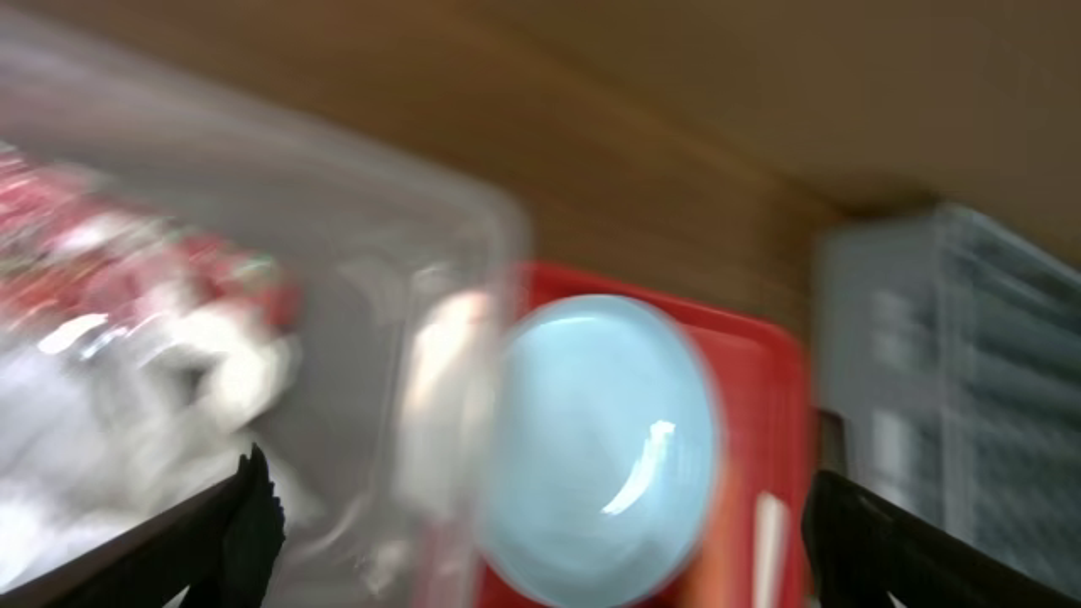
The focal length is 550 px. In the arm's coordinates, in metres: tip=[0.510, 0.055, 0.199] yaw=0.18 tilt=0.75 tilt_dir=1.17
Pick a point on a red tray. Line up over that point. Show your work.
Red tray: at (749, 352)
Spot straight below the gripper: (350, 423)
Offset right in the picture: about 0.289 m
Offset up in the picture: about 0.048 m
Picture right, in the arm's axes = (cos(yaw), sin(yaw)) = (cos(0.18), sin(0.18)) = (0.984, 0.179)
Picture up, in the arm's axes = (-sin(yaw), cos(yaw)) = (-0.179, 0.984)
Move = offset right * picture right + offset up * picture up = 0.289 * (0.984, 0.179) + 0.048 * (-0.179, 0.984) = (0.276, 0.099) m
Goal = tip + move = (0.510, 0.055) + (0.276, 0.099) = (0.786, 0.154) m
Distance to move = sqrt(0.276^2 + 0.099^2) = 0.293 m
Already lined up (within 0.02 m)? 0.293 >= 0.02, so no
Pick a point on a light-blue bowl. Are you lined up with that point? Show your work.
Light-blue bowl: at (610, 436)
Spot straight below the gripper: (350, 423)
Offset right in the picture: about 0.159 m
Offset up in the picture: about -0.011 m
Picture right, in the arm's axes = (cos(yaw), sin(yaw)) = (cos(0.18), sin(0.18)) = (0.984, 0.179)
Picture up, in the arm's axes = (-sin(yaw), cos(yaw)) = (-0.179, 0.984)
Move = offset right * picture right + offset up * picture up = 0.159 * (0.984, 0.179) + (-0.011) * (-0.179, 0.984) = (0.158, 0.018) m
Goal = tip + move = (0.510, 0.055) + (0.158, 0.018) = (0.668, 0.073) m
Distance to move = sqrt(0.158^2 + 0.018^2) = 0.159 m
Lined up (within 0.02 m)? 0.159 >= 0.02, so no
